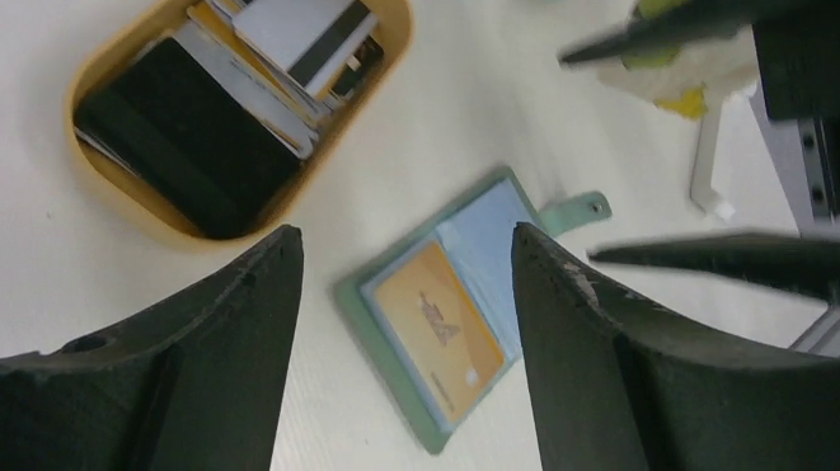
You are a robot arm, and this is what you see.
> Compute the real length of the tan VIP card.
3.4 inches.
